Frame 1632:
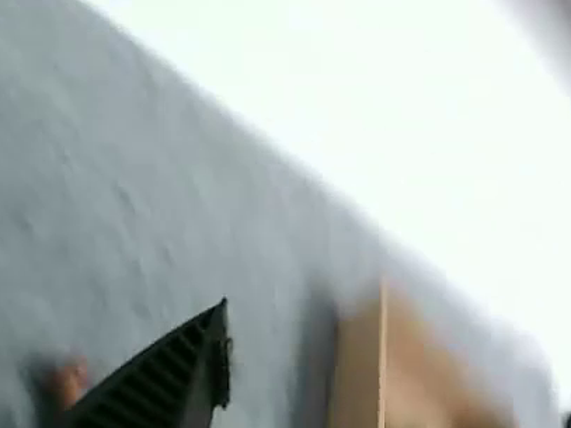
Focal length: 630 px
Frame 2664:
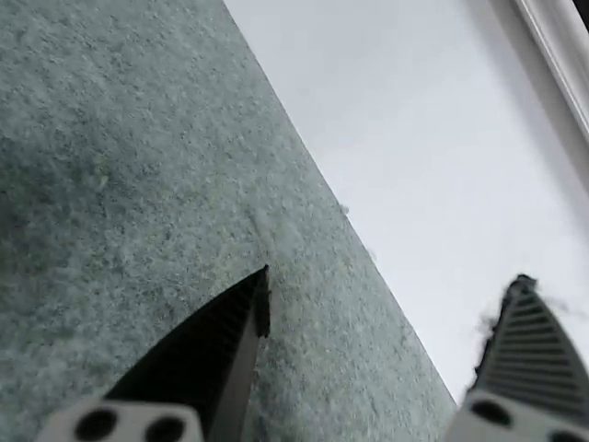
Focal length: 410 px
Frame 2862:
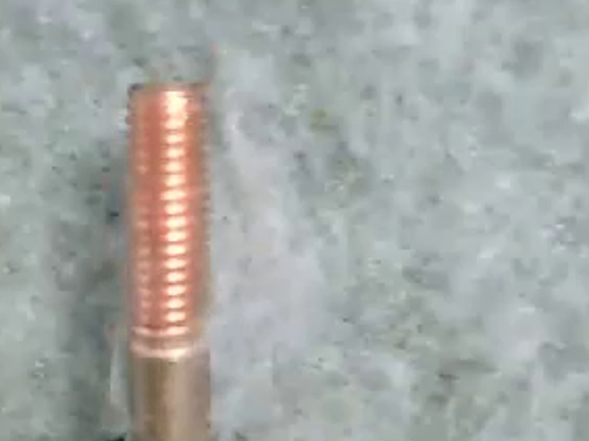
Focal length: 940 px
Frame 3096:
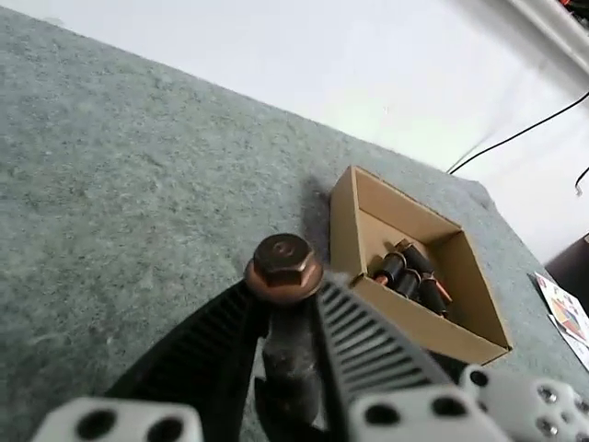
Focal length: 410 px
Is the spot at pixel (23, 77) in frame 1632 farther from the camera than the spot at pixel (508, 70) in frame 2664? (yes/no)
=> no
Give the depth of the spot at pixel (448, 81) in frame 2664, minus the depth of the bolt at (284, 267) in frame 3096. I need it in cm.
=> 28.1cm
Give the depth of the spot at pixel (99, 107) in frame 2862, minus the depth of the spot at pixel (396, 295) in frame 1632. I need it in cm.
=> -27.2cm
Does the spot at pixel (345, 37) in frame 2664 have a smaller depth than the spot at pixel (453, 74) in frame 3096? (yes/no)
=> yes
